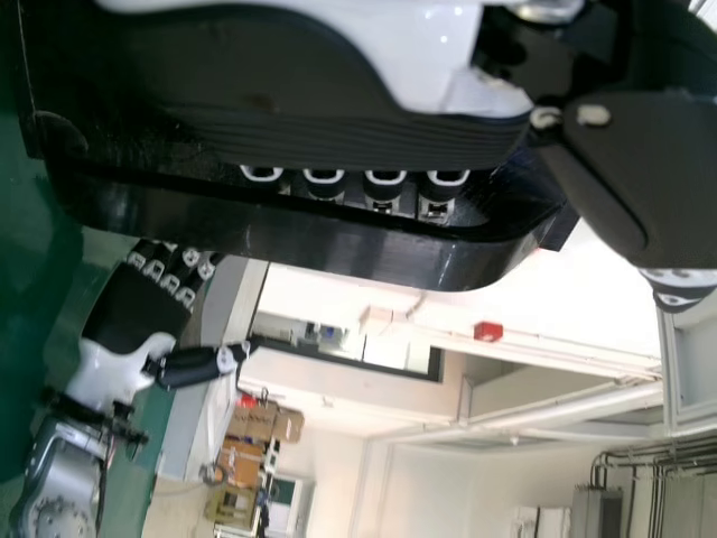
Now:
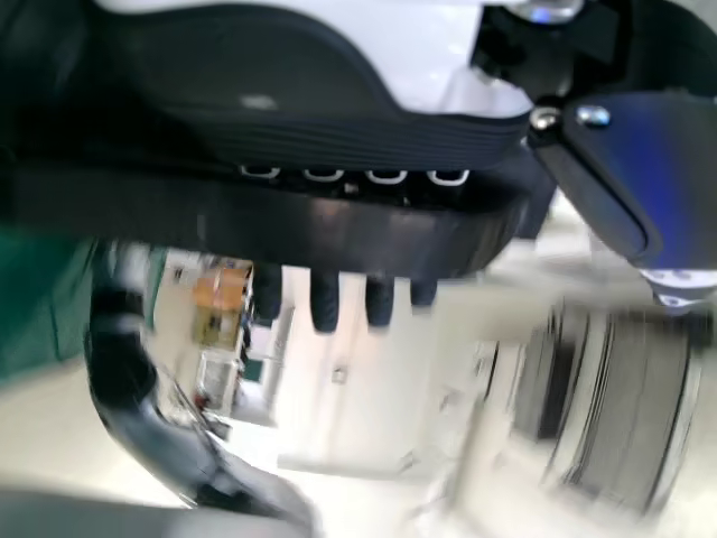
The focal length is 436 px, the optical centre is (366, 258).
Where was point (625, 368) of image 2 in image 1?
[681, 512]
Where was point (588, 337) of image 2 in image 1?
[636, 487]
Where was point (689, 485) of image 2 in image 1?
out of view
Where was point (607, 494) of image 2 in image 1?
out of view
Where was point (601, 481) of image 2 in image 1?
out of view
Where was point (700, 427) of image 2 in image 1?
out of view
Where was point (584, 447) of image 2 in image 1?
out of view
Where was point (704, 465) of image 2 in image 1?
out of view
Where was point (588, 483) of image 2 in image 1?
out of view
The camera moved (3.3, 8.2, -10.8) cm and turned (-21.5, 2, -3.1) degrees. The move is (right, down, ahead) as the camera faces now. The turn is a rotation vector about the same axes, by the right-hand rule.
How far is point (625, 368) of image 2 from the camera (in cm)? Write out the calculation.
Match in image 1: (681, 512)
Lens distortion: too large to triangulate
Estimated depth ≈ 248.7 cm
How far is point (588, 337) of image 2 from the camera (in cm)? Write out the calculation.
Match in image 1: (636, 487)
Lens distortion: too large to triangulate
Estimated depth ≈ 289.3 cm
